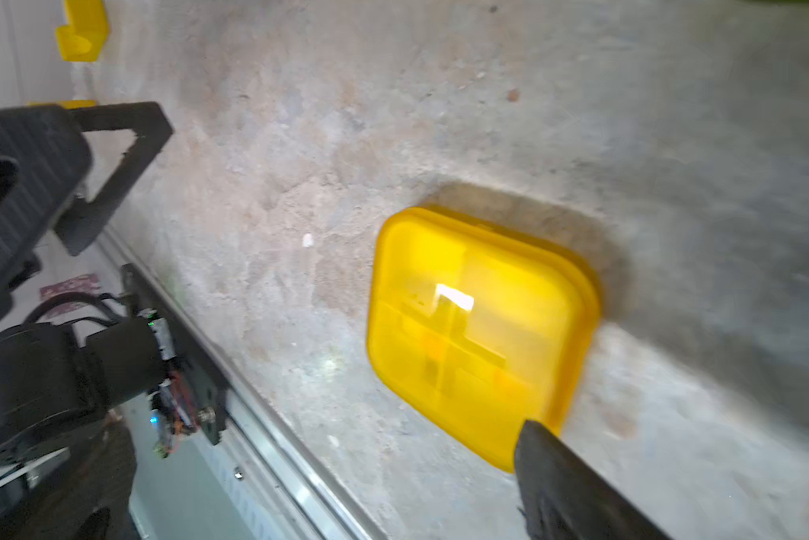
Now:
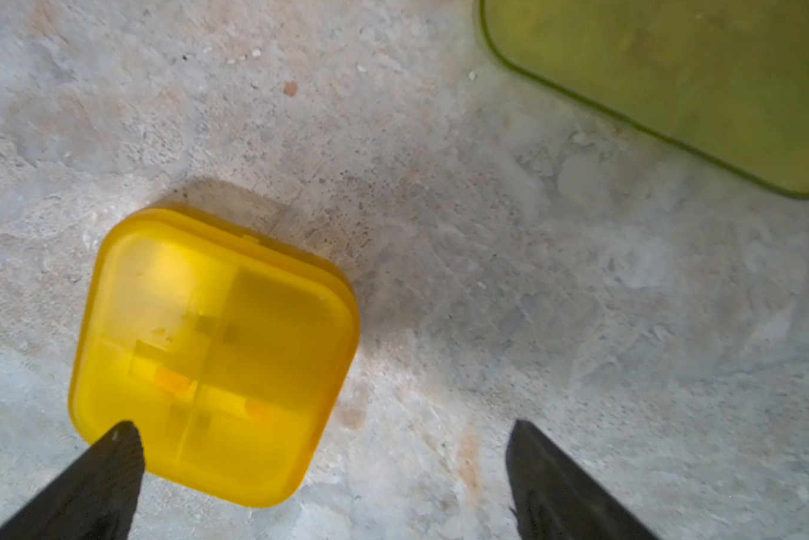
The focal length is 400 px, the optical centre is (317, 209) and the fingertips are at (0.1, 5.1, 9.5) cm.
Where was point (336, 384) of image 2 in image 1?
[575, 366]
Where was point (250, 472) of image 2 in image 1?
[492, 430]
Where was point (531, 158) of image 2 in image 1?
out of view
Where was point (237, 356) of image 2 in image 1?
[473, 322]
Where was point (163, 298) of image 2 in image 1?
[416, 271]
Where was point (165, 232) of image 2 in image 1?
[415, 223]
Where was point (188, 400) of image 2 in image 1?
[439, 355]
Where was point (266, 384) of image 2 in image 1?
[499, 351]
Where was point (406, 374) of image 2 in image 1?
[691, 385]
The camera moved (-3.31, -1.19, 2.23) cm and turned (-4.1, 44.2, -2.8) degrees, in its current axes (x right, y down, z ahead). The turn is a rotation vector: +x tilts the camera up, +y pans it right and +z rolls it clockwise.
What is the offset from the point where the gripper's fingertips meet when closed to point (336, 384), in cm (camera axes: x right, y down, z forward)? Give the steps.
Same point in image 1: (575, 366)
Lens distortion: small
Corrected for the turn = (575, 366) rotated by (4.1, -44.2, 2.8) degrees = (229, 317)
Shift in x = 229 − 336 = -107 px
Pixels from centre = 229 − 317 = -88 px
Depth = (focal length × move right − pixels from centre × move ahead) ÷ shift = (400 × (-3.31) − (-88) × 2.23) ÷ (-107) = (-1324 − (-196.24)) ÷ (-107) = -1127.76 ÷ (-107) = 10.5 cm
Right of the camera ≈ 0.5 cm
Down from the camera ≈ 4.2 cm
Offset = (right, down, depth) − fingertips = (0.5, 4.2, 10.5) − (0.1, 5.1, 9.5) = (0.4, -0.9, 1.0) cm
Between the fingers? maybe
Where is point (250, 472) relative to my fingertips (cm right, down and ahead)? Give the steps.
Same point in image 1: (492, 430)
Lens distortion: small
Corrected for the turn = (492, 430) rotated by (4.1, -44.2, 2.8) degrees = (156, 391)
Shift in x = 156 − 250 = -94 px
Pixels from centre = 156 − 317 = -161 px
Depth = (focal length × move right − pixels from centre × move ahead) ÷ shift = (400 × (-3.31) − (-161) × 2.23) ÷ (-94) = (-1324 − (-359.03)) ÷ (-94) = -964.97 ÷ (-94) = 10.3 cm
Right of the camera ≈ -1.7 cm
Down from the camera ≈ 6.3 cm
Offset = (right, down, depth) − fingertips = (-1.7, 6.3, 10.3) − (0.1, 5.1, 9.5) = (-1.8, 1.2, 0.8) cm
Between the fingers? maybe
